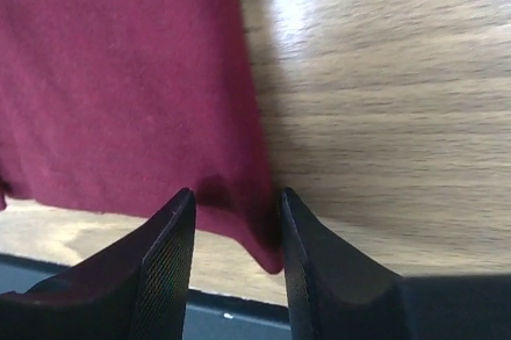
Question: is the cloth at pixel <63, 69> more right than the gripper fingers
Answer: No

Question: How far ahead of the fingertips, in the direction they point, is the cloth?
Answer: 3.9cm

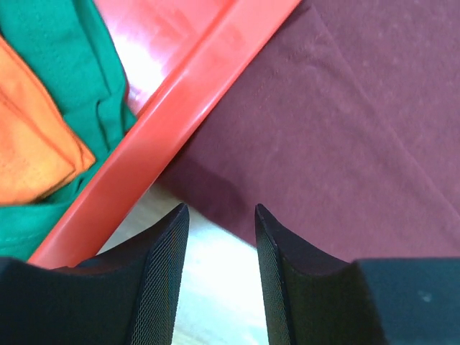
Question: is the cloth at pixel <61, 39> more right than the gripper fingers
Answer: No

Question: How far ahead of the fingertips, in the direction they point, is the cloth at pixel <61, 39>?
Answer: 4.1cm

